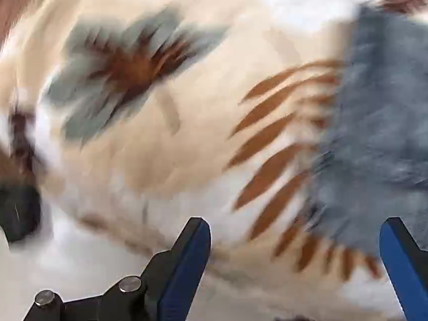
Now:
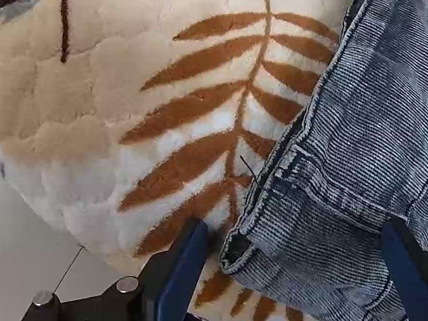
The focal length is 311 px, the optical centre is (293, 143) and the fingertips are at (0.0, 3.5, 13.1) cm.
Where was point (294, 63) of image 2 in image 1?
[322, 92]
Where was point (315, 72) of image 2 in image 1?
[336, 93]
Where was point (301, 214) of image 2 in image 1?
[346, 175]
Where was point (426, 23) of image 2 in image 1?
[403, 32]
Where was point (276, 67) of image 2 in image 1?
[311, 98]
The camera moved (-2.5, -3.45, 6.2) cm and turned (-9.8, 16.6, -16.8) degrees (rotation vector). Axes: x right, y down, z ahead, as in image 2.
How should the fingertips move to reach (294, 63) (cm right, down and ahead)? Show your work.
Match in image 1: (322, 92)
Lens distortion: small
With the camera's turn undone = (322, 92) rotated by (9.8, -16.6, 16.8) degrees = (254, 33)
Shift in x = 254 - 294 = -40 px
Pixels from centre = 254 - 293 = -39 px
Depth = (focal length × move right - pixels from centre × move ahead) / shift = (311 × (-2.5) - (-39) × 6.2) / (-40) = (-777.5 - (-241.8)) / (-40) = -535.7 / (-40) = 13.4 cm
Right of the camera = (x - centre x) × depth / focal length = (294 - 293) × 13.4 / 311 = 0.0 cm
Down from the camera = (y - centre y) × depth / focal length = (63 - 143) × 13.4 / 311 = -3.4 cm
From the fingertips = (right, down, depth) - fingertips = (0.0, -3.4, 13.4) - (0.0, 3.5, 13.1) = (0.0, -6.9, 0.3) cm
If I closed now, would that point be between the fingertips? no
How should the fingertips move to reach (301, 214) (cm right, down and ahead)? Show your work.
Match in image 1: (346, 175)
Lens distortion: small
With the camera's turn undone = (346, 175) rotated by (9.8, -16.6, 16.8) degrees = (253, 123)
Shift in y = 123 - 214 = -91 px
Pixels from centre = 123 - 143 = -20 px
Depth = (focal length × move down - pixels from centre × move ahead) / shift = (311 × (-3.45) - (-20) × 6.2) / (-91) = (-1072.95 - (-124)) / (-91) = -948.95 / (-91) = 10.4 cm
Right of the camera = (x - centre x) × depth / focal length = (301 - 293) × 10.4 / 311 = 0.3 cm
Down from the camera = (y - centre y) × depth / focal length = (214 - 143) × 10.4 / 311 = 2.4 cm
From the fingertips = (right, down, depth) - fingertips = (0.3, 2.4, 10.4) - (0.0, 3.5, 13.1) = (0.3, -1.1, -2.7) cm
If I closed now, would that point be between the fingertips? maybe
